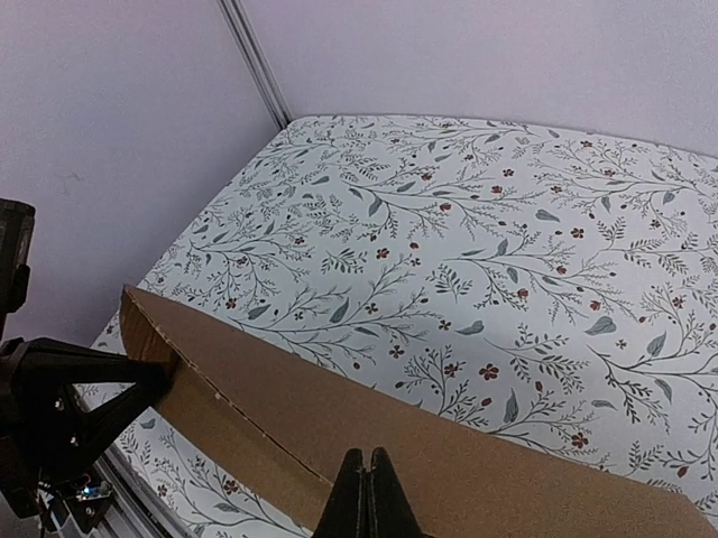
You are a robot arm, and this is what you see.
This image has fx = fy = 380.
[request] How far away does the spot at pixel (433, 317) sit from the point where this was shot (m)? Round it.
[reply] Somewhere near 0.38m.
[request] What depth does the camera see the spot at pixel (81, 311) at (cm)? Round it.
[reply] Approximately 54cm.
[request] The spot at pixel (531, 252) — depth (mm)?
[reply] Its depth is about 396mm.
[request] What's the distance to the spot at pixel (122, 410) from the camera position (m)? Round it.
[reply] It's about 0.17m away.
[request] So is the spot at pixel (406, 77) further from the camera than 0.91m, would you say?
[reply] no
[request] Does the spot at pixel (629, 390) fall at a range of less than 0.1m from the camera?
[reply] no
